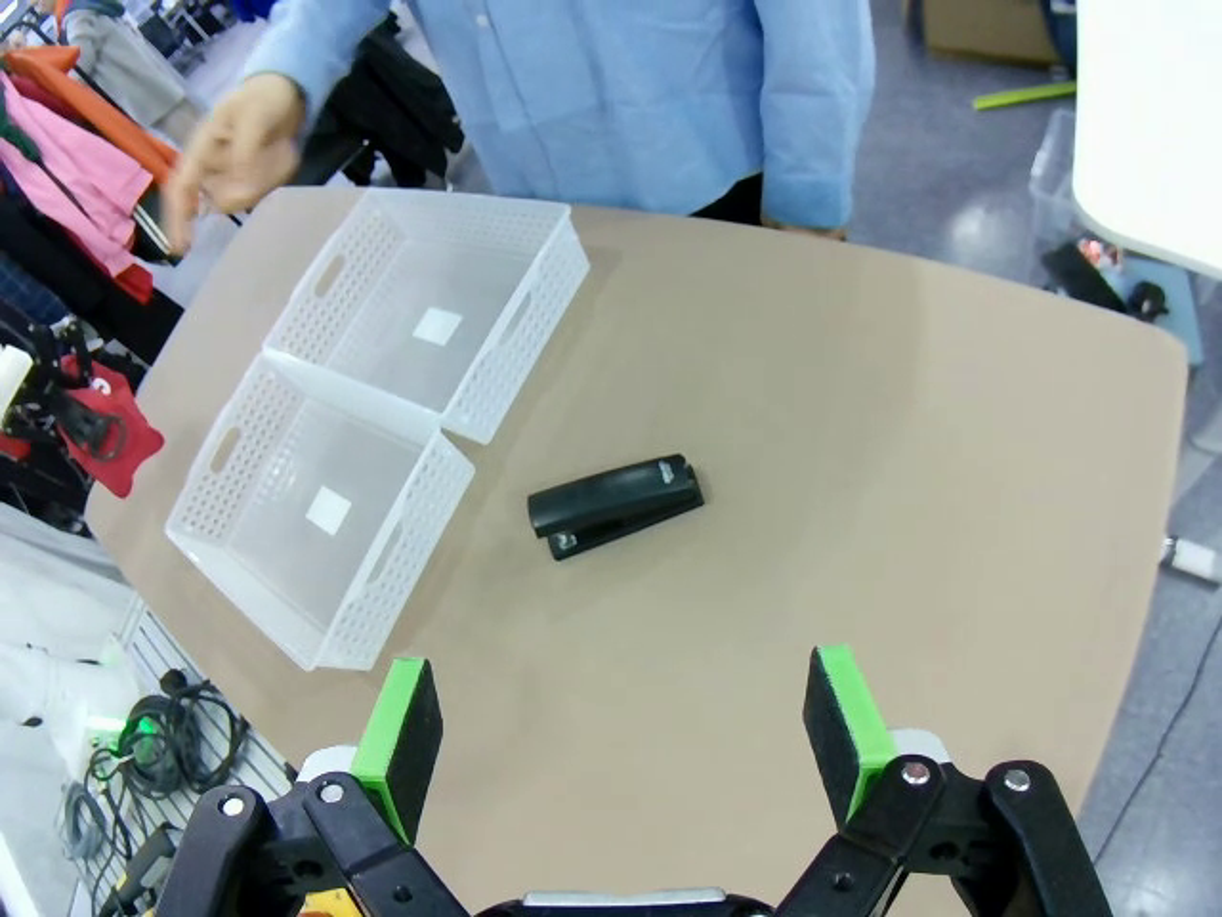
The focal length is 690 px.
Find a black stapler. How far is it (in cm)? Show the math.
Location: (613, 505)
Opposite edges: (535, 531), (694, 472)
Size in pixels = sqrt((694 - 535)^2 + (531 - 472)^2) = 170 px
True size ≈ 11.5 cm
Distance from the camera = focal length * true size / size in pixels = 690 * 11.5 / 170 = 46.7 cm
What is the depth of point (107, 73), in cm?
183.5
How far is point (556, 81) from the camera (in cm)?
54.4
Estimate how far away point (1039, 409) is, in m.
0.418
